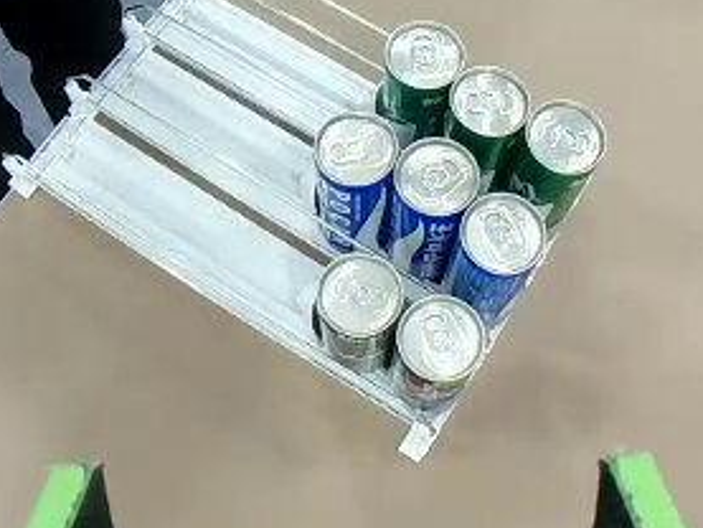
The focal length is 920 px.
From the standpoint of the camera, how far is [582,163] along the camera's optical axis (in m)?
0.548

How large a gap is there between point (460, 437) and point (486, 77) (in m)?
0.251

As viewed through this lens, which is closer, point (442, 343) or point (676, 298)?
point (442, 343)

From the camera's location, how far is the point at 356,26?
0.741 m

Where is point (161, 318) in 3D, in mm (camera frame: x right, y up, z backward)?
(-140, -41, -663)

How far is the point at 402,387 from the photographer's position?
0.600 meters

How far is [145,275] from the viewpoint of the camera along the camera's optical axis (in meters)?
0.673

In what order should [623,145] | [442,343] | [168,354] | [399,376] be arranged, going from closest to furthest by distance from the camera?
1. [442,343]
2. [399,376]
3. [168,354]
4. [623,145]

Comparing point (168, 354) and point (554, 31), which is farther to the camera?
point (554, 31)

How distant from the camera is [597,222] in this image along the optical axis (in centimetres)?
68.9

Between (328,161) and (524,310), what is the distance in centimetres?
20.7

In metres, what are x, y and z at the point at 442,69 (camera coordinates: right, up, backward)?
(0.058, 0.123, -0.568)

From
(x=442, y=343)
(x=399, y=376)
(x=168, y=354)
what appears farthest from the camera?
(x=168, y=354)

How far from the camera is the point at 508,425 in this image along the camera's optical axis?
2.101 feet

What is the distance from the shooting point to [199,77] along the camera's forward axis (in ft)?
2.371

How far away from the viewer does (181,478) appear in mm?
627

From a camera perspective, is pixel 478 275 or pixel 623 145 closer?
pixel 478 275

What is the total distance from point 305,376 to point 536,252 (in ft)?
0.675

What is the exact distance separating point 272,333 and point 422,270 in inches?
4.61

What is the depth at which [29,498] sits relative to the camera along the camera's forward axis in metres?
0.619

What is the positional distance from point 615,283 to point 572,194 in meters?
0.126

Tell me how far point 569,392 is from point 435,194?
20.4 cm

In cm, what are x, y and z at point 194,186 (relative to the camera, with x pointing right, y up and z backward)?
(-12.0, 5.8, -68.9)
